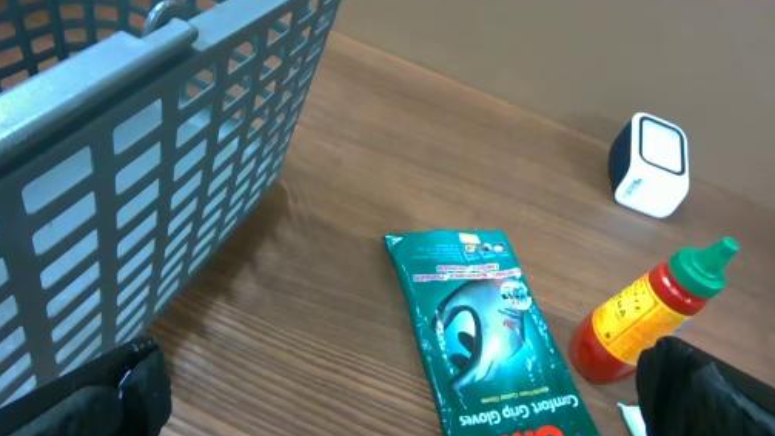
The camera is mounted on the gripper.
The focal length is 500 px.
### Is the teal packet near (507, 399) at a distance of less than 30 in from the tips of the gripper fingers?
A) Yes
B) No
A

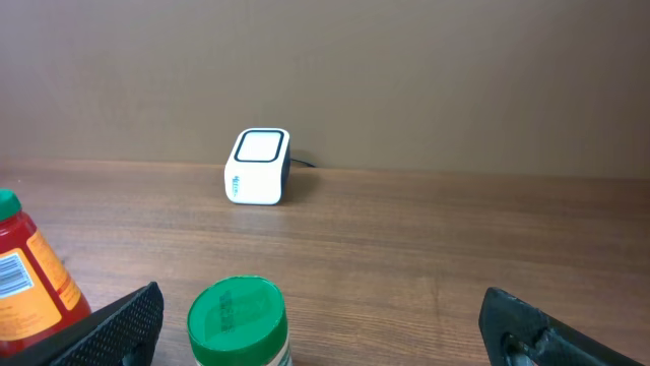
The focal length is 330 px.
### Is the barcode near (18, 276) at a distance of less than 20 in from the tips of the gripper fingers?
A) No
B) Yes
B

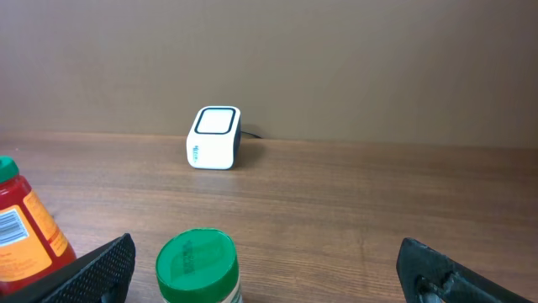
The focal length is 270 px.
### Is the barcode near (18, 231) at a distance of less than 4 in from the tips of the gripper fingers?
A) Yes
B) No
B

